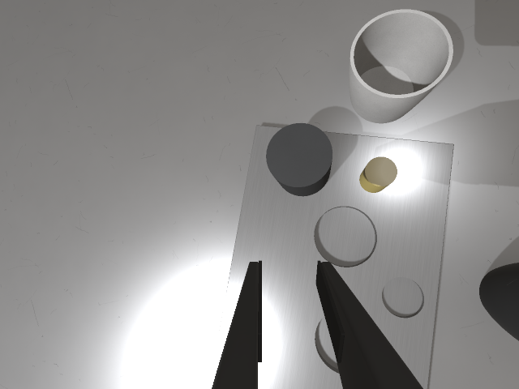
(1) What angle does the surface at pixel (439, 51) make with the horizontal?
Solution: about 87 deg
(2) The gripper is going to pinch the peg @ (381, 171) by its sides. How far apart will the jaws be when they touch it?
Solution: about 2.1 cm
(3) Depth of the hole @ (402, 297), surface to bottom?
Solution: about 0.4 cm
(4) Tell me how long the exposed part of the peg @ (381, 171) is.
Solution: about 3.0 cm
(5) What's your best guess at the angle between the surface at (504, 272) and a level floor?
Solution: about 83 deg
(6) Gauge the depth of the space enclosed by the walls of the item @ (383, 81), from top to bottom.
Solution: about 5.5 cm
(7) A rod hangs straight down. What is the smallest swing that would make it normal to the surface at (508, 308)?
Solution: about 88 deg
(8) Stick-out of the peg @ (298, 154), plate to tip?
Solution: about 4.6 cm
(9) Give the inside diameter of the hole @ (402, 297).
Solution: about 2.9 cm
